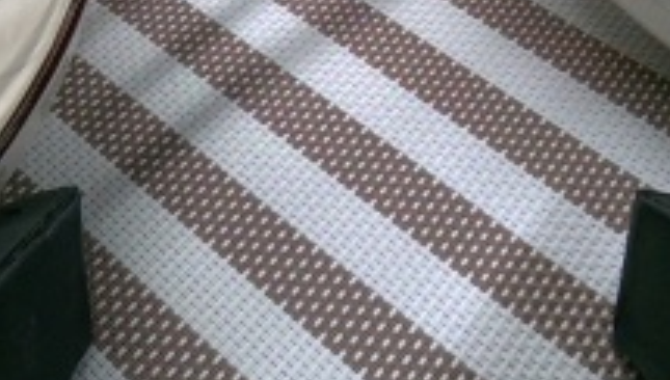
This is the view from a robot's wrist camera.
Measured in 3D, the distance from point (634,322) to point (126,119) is 3.4 inches.
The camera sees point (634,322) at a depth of 3.8 inches.
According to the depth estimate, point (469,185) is 4.5 inches from the camera.
